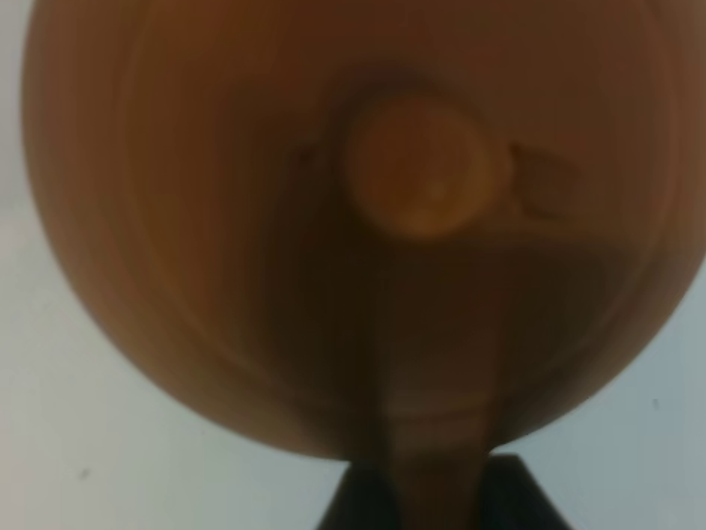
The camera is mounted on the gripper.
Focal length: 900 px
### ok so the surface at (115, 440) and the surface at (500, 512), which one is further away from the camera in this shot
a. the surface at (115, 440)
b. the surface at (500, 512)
a. the surface at (115, 440)

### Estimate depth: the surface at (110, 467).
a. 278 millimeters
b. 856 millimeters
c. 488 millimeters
a. 278 millimeters

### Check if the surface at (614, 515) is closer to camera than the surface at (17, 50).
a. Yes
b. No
b. No

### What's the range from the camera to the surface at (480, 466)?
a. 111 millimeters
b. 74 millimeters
a. 111 millimeters

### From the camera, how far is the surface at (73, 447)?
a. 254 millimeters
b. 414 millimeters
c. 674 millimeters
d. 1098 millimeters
a. 254 millimeters

